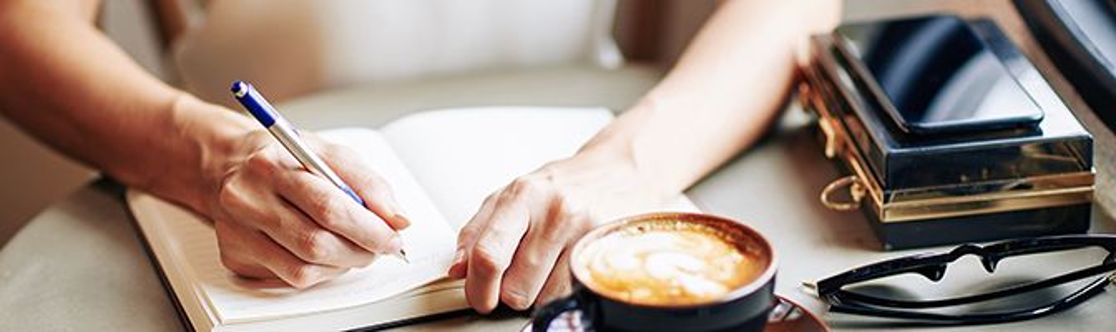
Input: Determine the length of the pen @ (291, 140). Roughly is fine. Use a full sentence.
Output: Tip to tip, the pen @ (291, 140) measures about 13 centimetres.
Input: How long would a straight line from the black leather clutch @ (952, 160) to the cup rim @ (683, 216) be? Roughly is fine. Use a full sentence.
Output: The distance from the black leather clutch @ (952, 160) to the cup rim @ (683, 216) is 19 centimetres.
Input: If you measured the cup rim with a tape, what would you get along its longest side? Roughly is fine. Use a full sentence.
Output: The span of the cup rim along its longest direction is 9 centimetres.
